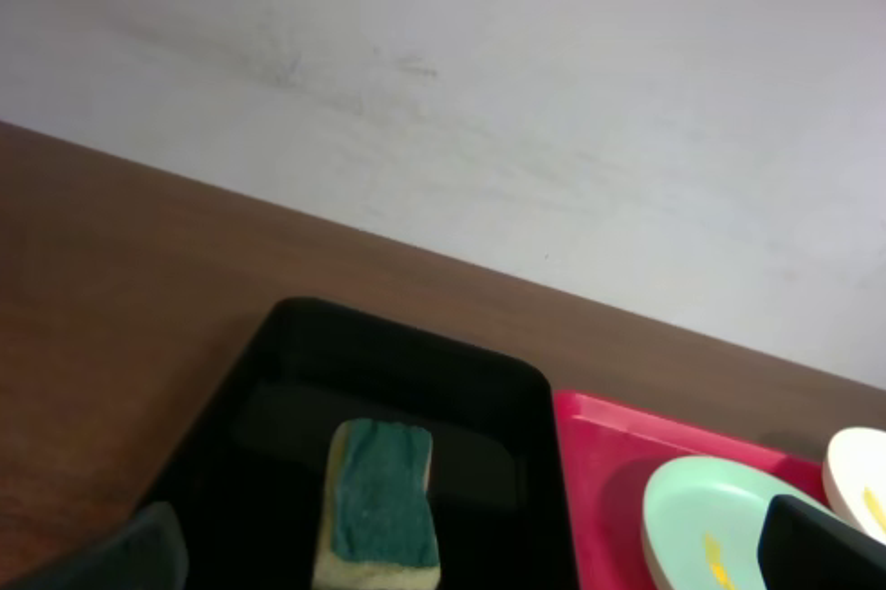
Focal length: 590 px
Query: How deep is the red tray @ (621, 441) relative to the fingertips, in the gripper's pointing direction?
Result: 28.4 centimetres.
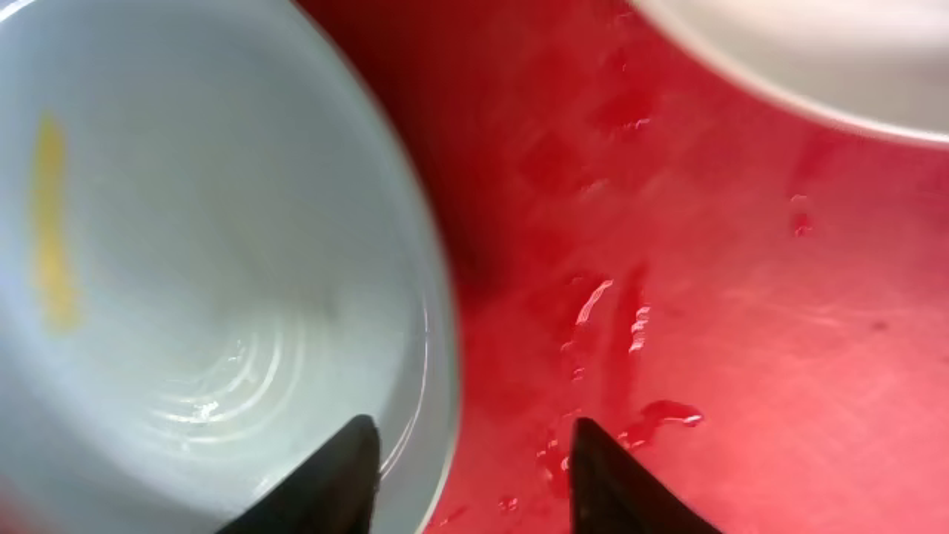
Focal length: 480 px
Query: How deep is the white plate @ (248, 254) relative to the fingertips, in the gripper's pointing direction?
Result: 4.6 centimetres.
